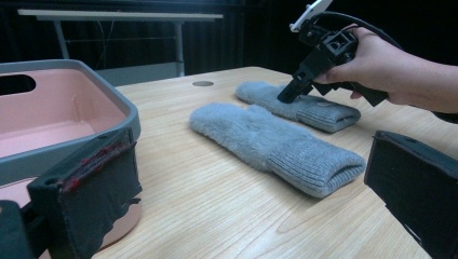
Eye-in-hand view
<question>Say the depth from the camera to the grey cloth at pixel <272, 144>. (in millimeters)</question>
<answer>The camera is 245 mm from the grey cloth at pixel <272, 144>.</answer>
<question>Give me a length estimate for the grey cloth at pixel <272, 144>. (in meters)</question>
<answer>It comes to about 0.205 m.</answer>
